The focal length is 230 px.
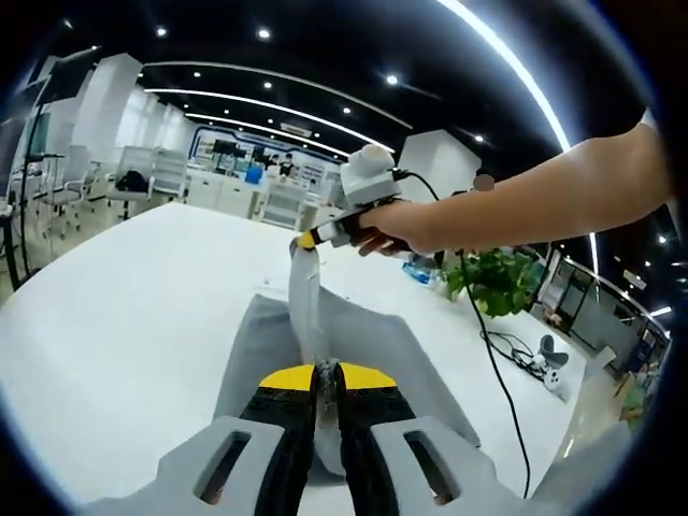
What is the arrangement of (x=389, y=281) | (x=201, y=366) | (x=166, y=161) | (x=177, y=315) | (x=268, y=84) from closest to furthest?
(x=201, y=366) < (x=177, y=315) < (x=389, y=281) < (x=166, y=161) < (x=268, y=84)

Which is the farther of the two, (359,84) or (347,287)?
(359,84)

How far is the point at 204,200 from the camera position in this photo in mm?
2264

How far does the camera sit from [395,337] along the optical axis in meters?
0.456

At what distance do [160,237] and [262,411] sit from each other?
630mm

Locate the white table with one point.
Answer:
(129, 312)

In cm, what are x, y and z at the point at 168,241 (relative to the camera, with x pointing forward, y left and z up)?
(48.4, 44.7, 5.6)

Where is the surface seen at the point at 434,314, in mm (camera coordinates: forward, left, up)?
(659, -309, -163)

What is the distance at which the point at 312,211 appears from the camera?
2.720m

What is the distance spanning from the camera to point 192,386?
0.623 ft

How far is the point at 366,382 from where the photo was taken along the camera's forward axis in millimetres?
88

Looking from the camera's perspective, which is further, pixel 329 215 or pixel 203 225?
pixel 329 215

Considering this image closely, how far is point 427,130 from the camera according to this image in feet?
11.053

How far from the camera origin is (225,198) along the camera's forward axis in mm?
2325

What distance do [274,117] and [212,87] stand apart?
2.019 metres

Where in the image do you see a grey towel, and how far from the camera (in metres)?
(371,355), 0.370 metres

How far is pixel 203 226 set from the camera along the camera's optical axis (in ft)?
2.251

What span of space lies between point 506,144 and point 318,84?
3235 mm

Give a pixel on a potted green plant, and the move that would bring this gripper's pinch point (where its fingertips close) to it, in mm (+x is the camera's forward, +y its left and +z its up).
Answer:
(497,282), offset (506, -544, -16)

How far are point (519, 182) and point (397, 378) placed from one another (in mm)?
325
